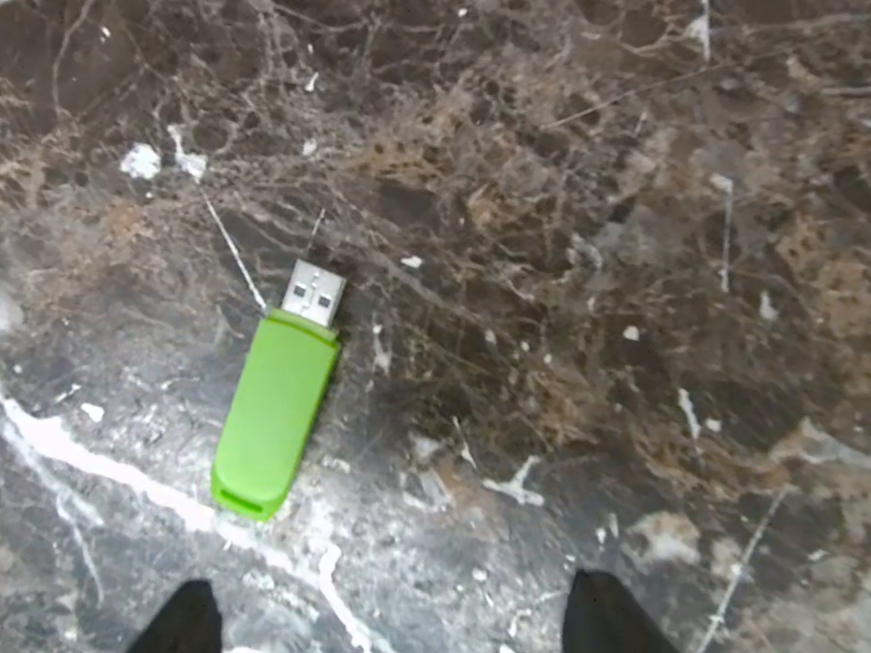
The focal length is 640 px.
(1) With the gripper opened to 7.5 mm, will the USB drive fit between the fingers?
a. No
b. Yes
Solution: a. No
(2) how far is it the veined brown marble tabletop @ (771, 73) to the USB drive @ (276, 416)
a. 217 mm
b. 129 mm
c. 364 mm
d. 611 mm
Solution: b. 129 mm
(3) depth of the USB drive
a. 143 mm
b. 244 mm
Solution: a. 143 mm
